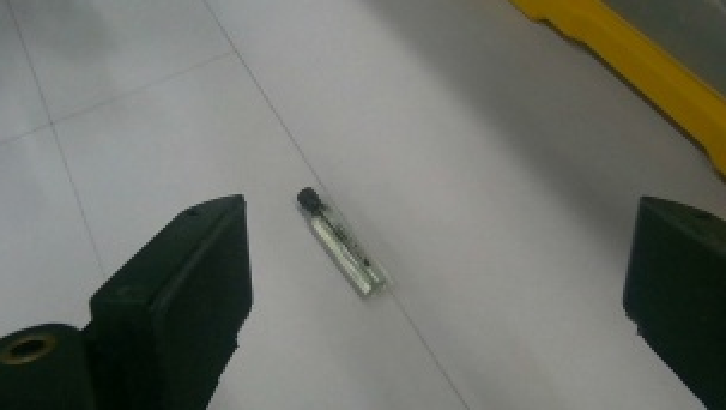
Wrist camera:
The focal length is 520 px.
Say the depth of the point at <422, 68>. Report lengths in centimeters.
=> 25.9
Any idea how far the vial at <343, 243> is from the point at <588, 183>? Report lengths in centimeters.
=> 10.9
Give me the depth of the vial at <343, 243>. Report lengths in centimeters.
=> 20.4
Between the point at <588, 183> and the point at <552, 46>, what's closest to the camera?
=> point at <588, 183>
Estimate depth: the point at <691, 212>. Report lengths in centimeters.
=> 8.7
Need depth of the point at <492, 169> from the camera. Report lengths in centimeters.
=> 22.7
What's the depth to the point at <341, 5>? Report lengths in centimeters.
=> 28.4
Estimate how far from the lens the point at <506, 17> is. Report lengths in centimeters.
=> 27.5
